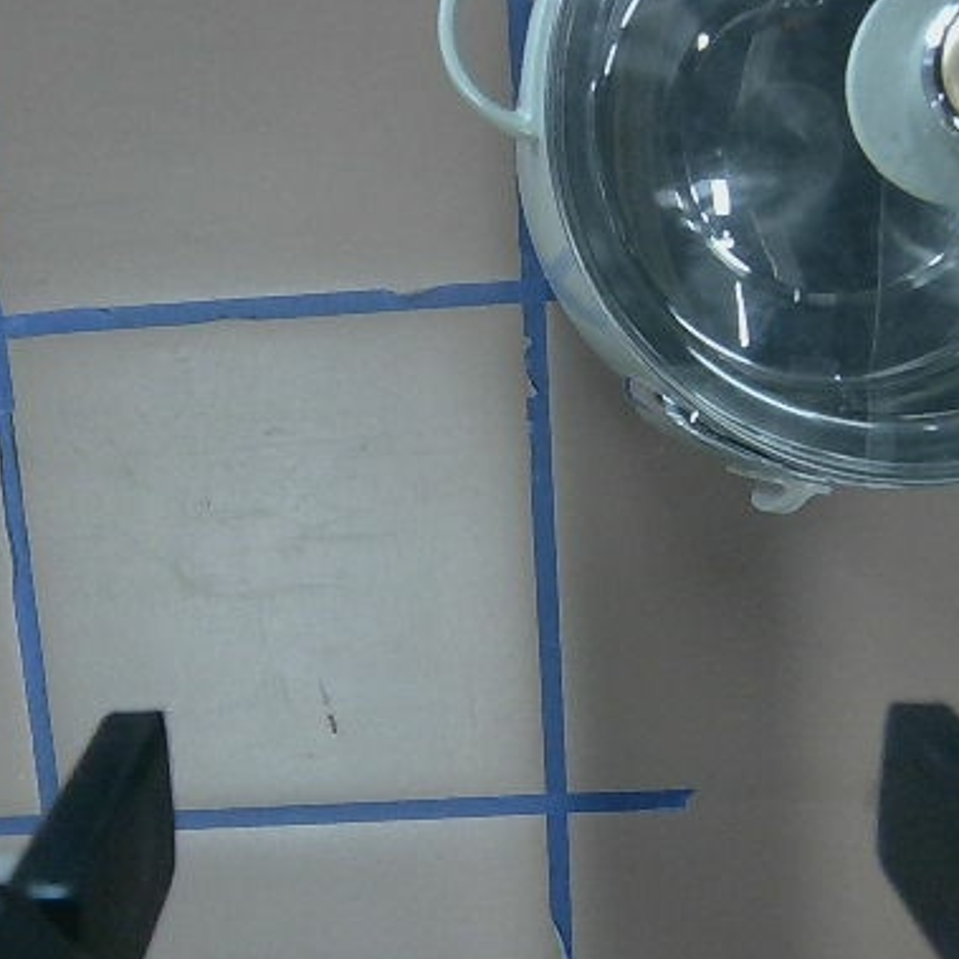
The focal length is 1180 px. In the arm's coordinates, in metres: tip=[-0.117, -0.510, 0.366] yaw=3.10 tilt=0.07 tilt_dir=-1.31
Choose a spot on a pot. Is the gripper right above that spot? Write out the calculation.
Pot: pixel (864, 125)
Going straight down, the gripper lands at: (501, 421)
Gap right in the picture ≈ 0.102 m
Gap up in the picture ≈ 0.103 m
Picture right, in the arm's axes = (cos(yaw), sin(yaw)) = (cos(3.10), sin(3.10)) = (-0.999, 0.042)
Picture up, in the arm's axes = (-sin(yaw), cos(yaw)) = (-0.042, -0.999)
Move = gap right × picture right + gap up × picture up = 0.102 × (-0.999, 0.042) + 0.103 × (-0.042, -0.999) = (-0.106, -0.099) m
New position = tip + move = (-0.117, -0.510) + (-0.106, -0.099) = (-0.223, -0.609) m
Length of the move = √((-0.106)² + (-0.099)²) = 0.145 m
Lined up (within 0.02 m)? 0.145 ≥ 0.02, so no
